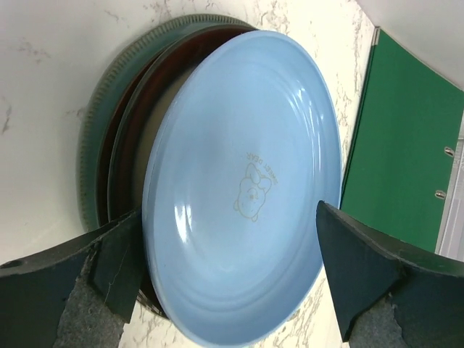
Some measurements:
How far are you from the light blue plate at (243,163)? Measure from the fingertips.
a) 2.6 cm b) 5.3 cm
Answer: b
